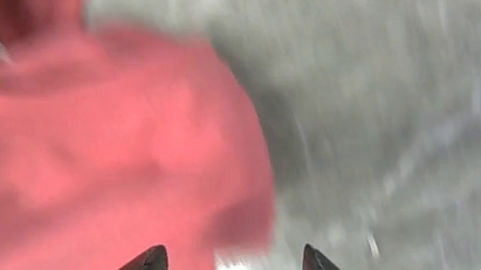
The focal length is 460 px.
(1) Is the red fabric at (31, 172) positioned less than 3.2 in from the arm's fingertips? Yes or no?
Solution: no
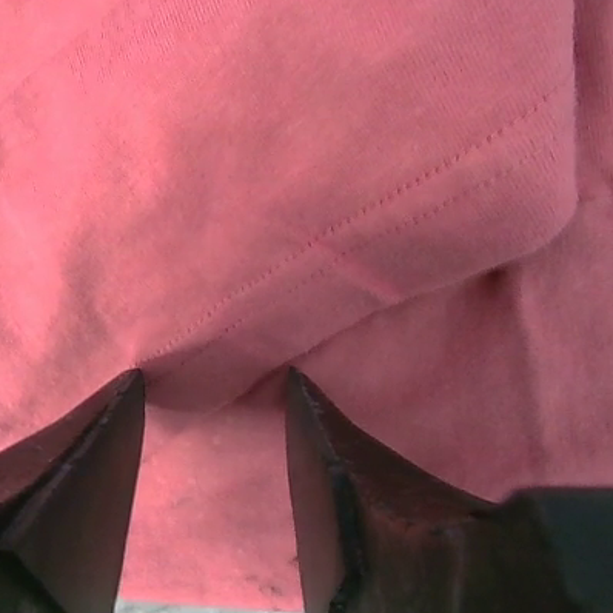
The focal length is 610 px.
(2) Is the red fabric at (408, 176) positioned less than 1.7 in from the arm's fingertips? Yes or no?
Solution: no
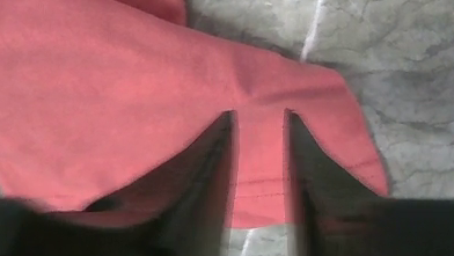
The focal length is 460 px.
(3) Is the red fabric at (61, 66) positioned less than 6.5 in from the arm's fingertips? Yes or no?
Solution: yes
